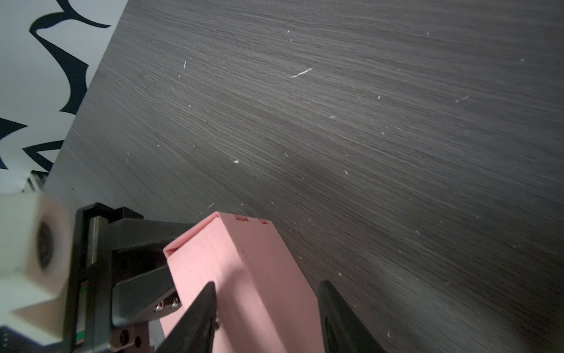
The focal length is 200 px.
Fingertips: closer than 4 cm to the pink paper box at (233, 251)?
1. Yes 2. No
1. Yes
